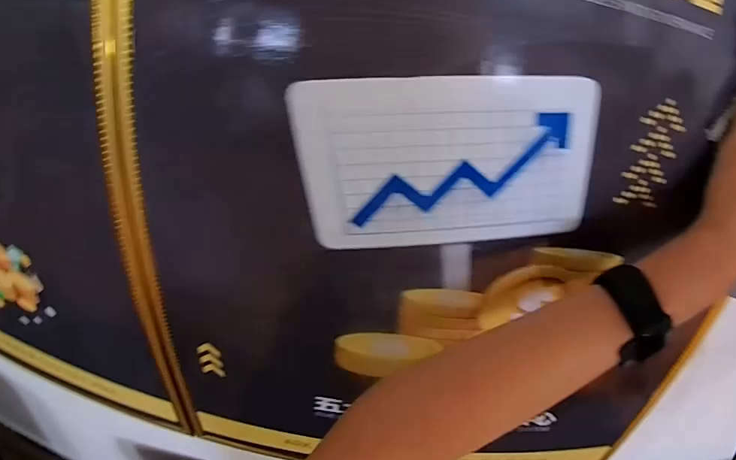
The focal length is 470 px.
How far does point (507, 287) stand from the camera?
0.320 meters

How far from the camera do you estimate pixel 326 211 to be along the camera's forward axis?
0.969 feet

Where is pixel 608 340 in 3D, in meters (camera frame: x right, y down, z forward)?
(0.127, 0.064, 0.222)

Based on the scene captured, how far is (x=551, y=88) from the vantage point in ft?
0.791

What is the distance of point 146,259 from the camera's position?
33.7 centimetres

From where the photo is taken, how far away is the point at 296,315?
1.007 meters

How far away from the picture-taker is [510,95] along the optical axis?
24.6 centimetres

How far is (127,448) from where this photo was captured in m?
0.576

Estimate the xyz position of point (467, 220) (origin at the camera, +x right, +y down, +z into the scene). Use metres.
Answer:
(0.063, -0.006, 0.291)

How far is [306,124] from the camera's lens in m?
0.265

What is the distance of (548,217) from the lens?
0.284 meters
